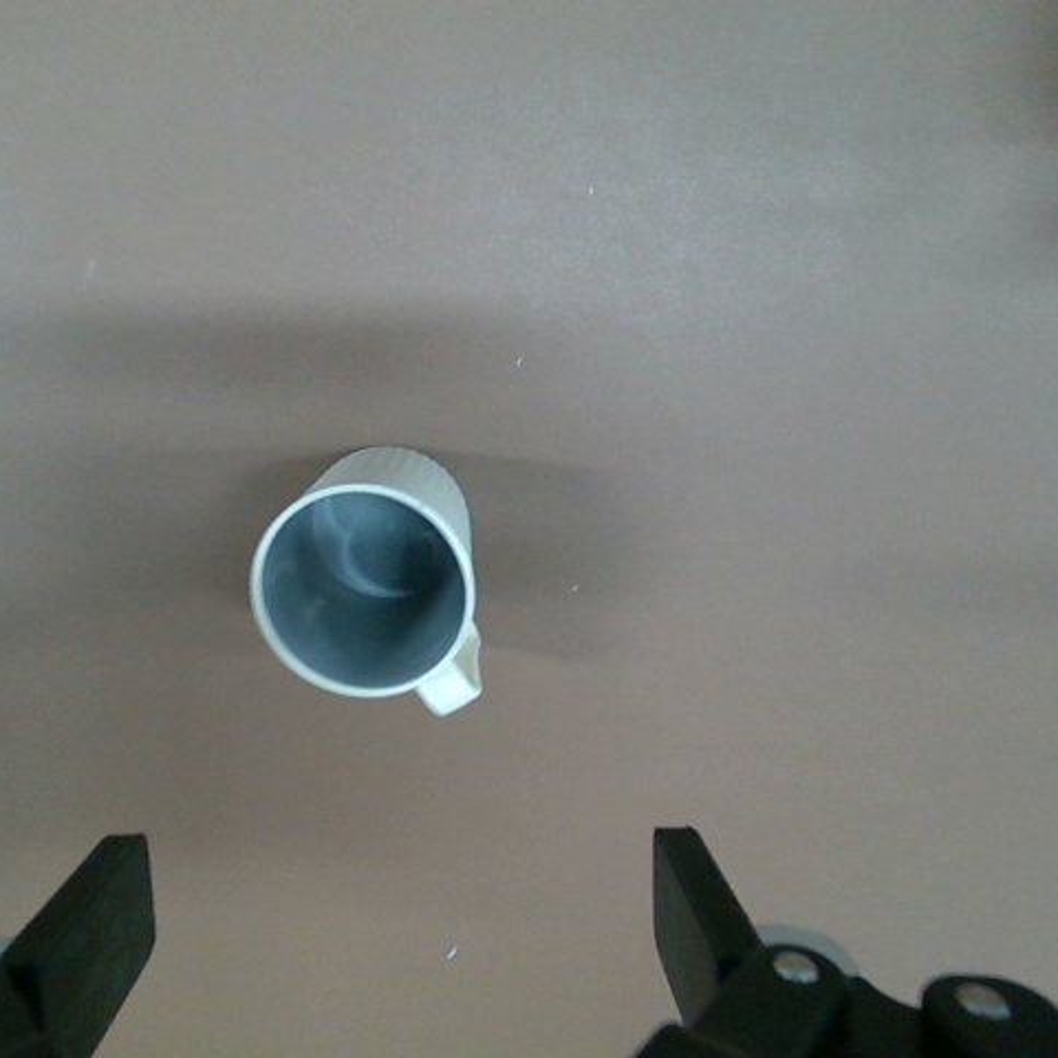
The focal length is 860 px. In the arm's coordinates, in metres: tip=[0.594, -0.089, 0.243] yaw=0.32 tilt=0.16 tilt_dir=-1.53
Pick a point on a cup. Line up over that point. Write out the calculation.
Cup: pixel (366, 585)
Going straight down, the gripper lands at: (455, 520)
Gap right in the picture ≈ -0.042 m
Gap up in the picture ≈ -0.031 m
Picture right, in the arm's axes = (cos(yaw), sin(yaw)) = (cos(0.32), sin(0.32)) = (0.949, 0.315)
Picture up, in the arm's axes = (-sin(yaw), cos(yaw)) = (-0.315, 0.949)
Move = gap right × picture right + gap up × picture up = -0.042 × (0.949, 0.315) + (-0.031) × (-0.315, 0.949) = (-0.030, -0.043) m
Goal = tip + move = (0.594, -0.089) + (-0.030, -0.043) = (0.564, -0.132) m
Distance to move = √((-0.030)² + (-0.043)²) = 0.052 m
Lined up before the move (within 0.02 m)? 0.052 ≥ 0.02, so no
